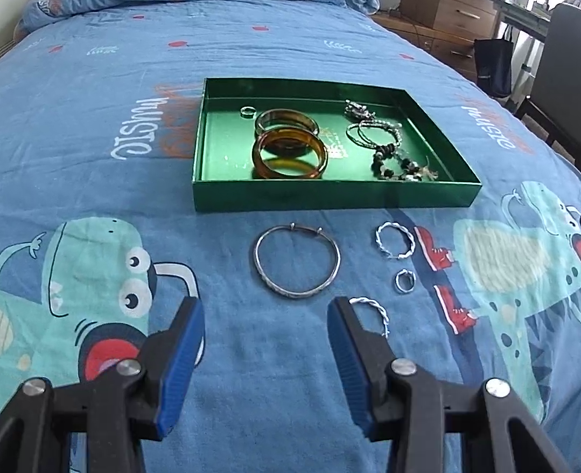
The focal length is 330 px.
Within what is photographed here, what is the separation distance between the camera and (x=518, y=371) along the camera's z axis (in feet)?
0.74

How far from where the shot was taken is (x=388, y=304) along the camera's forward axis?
0.25 meters

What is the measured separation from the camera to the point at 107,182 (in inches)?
11.68

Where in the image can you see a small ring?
(404, 281)

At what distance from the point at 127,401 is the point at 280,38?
803 mm

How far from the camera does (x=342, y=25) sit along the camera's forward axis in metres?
0.89

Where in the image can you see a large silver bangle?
(296, 261)

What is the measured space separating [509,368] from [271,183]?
26.9 cm

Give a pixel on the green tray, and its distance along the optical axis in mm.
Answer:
[336, 193], 294 mm

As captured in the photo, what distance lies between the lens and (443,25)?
145.5cm

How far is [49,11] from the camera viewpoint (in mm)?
822

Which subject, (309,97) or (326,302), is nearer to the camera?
(326,302)

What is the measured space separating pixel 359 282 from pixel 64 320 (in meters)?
0.24

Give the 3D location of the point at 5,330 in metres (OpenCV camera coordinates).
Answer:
(-0.230, 0.083, 0.187)

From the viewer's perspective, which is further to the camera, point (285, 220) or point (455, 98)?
point (455, 98)

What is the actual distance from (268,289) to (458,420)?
0.20 meters

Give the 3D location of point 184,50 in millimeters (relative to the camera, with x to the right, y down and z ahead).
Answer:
(-211, -379, 573)

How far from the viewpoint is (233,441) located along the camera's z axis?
0.18 m

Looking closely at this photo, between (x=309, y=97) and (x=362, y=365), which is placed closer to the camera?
(x=362, y=365)

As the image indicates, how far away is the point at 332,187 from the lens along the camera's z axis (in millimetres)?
288
